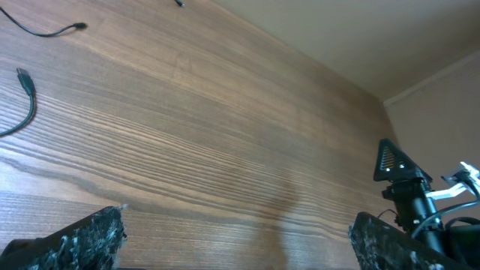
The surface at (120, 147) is 0.0 cm above the table.
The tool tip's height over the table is 32.2 cm.
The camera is 40.7 cm above the table.
